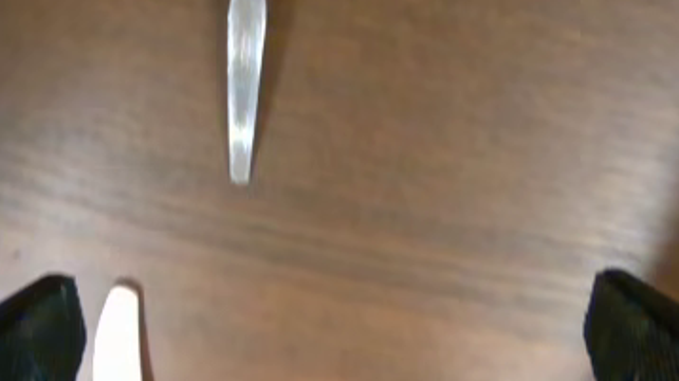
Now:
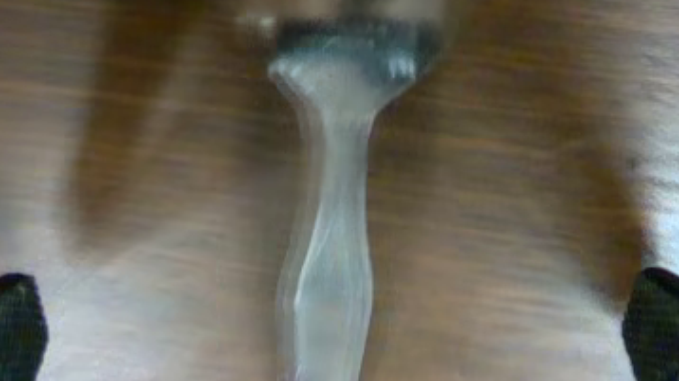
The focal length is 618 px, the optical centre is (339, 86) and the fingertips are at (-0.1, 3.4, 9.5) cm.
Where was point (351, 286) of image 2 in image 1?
[254, 5]
